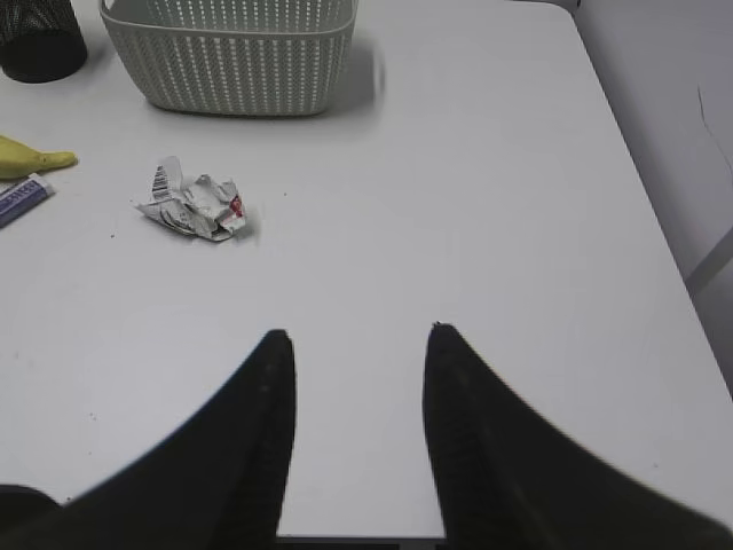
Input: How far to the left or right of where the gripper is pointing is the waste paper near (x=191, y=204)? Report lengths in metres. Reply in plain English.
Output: The horizontal offset in the image from the tool tip to the waste paper is 0.121 metres to the left.
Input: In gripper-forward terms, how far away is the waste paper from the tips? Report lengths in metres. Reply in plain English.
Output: To be level with the waste paper, the gripper must still advance 0.295 metres.
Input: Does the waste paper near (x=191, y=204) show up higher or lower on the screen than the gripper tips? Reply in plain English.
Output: In the 2D image, the waste paper near (x=191, y=204) appears higher than the gripper tips.
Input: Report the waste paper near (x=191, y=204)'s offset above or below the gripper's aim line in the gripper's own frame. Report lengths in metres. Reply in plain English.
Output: The gripper's vertical error to the waste paper near (x=191, y=204), expressed in its own frame, is 0.065 metres down.
